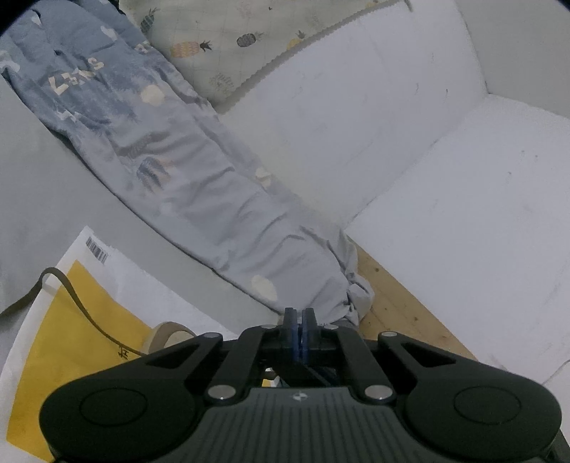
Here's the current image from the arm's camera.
(1) Need the farther of pixel (131, 68) and pixel (475, 129) from the camera.
Solution: Pixel (475, 129).
(2) Does the camera see pixel (341, 262) from a shorter distance than pixel (177, 51)? Reply YES or NO.
Solution: NO.
(3) Which object lies further away from the lens, pixel (487, 92) or pixel (451, 312)?
Solution: Pixel (487, 92).
(4) Roughly how far is pixel (475, 129) from pixel (451, 312) in the actual scene?
Solution: ~140.5 centimetres.
